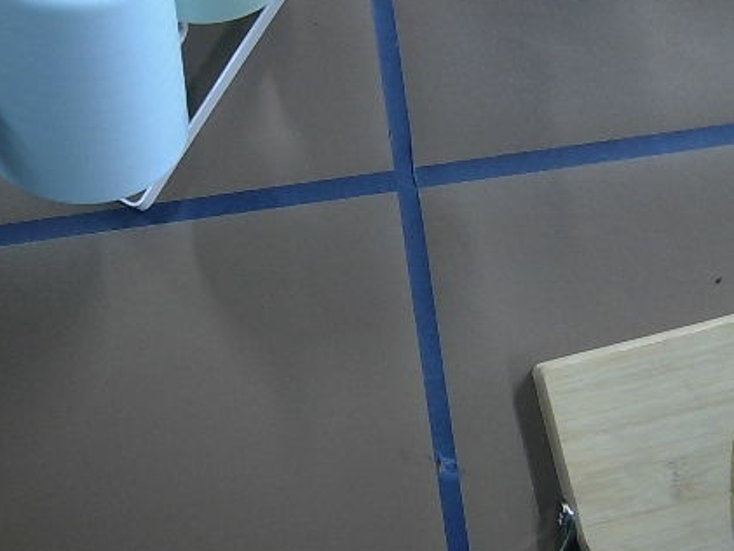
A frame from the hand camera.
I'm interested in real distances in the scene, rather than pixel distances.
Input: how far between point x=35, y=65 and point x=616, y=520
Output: about 11.5 inches
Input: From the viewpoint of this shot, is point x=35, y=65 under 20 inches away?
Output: yes
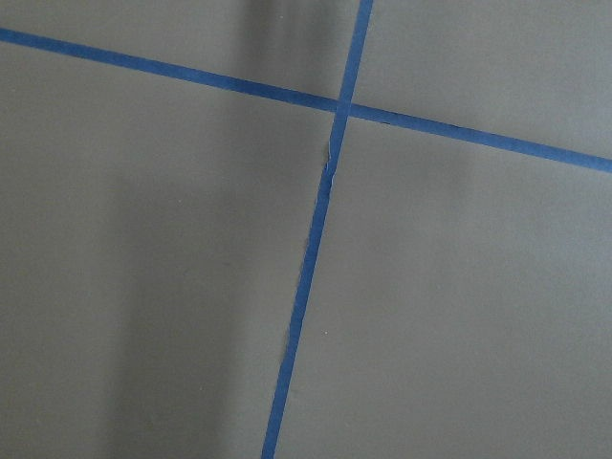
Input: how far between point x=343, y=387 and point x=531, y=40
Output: about 12.2 inches
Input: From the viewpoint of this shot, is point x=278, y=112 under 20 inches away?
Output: yes
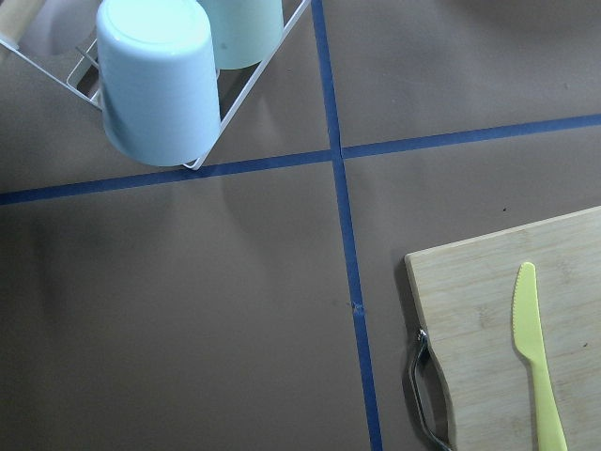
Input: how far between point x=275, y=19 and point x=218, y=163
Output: about 5.4 inches
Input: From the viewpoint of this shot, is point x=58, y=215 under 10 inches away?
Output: no
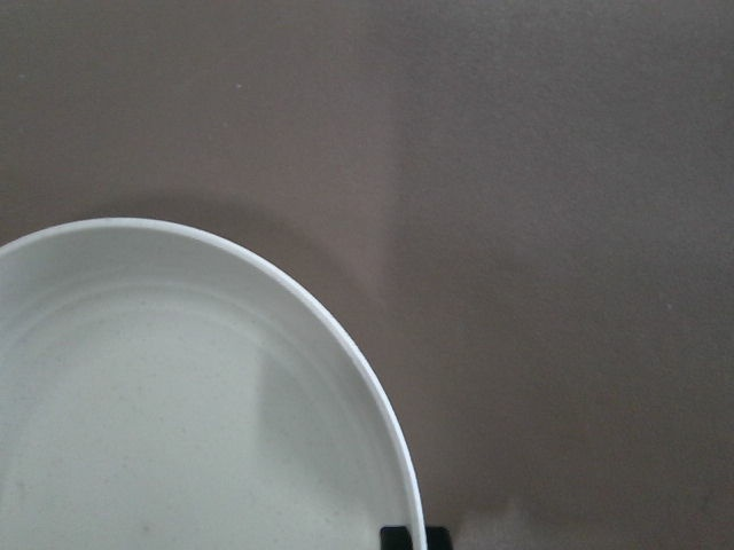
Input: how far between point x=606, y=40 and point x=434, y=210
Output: about 2.8 inches
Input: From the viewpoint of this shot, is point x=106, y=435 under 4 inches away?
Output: no
